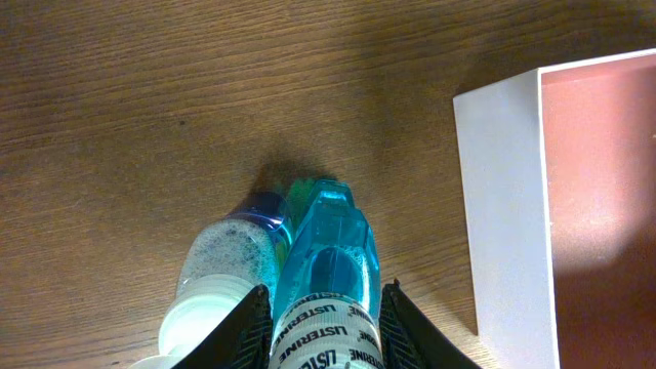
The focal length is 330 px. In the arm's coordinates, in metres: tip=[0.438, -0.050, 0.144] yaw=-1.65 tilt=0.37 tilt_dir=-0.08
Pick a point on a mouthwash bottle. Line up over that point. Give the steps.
Mouthwash bottle: at (326, 302)
Going straight down, the gripper lands at: (325, 303)
Gap right in the image: about 0.000 m
Gap up in the image: about 0.003 m
Image right, in the arm's axes = (cos(yaw), sin(yaw)) = (cos(-1.65), sin(-1.65)) = (-0.079, -0.997)
Image up, in the arm's axes = (-sin(yaw), cos(yaw)) = (0.997, -0.079)
Move = gap right * image right + gap up * image up = 0.000 * (-0.079, -0.997) + 0.003 * (0.997, -0.079) = (0.003, 0.000) m
Target = tip + move = (0.438, -0.050) + (0.003, 0.000) = (0.441, -0.050) m
Distance to move = sqrt(0.003^2 + 0.000^2) = 0.003 m
Lined up to begin with (within 0.02 m)? 0.003 < 0.02, so yes
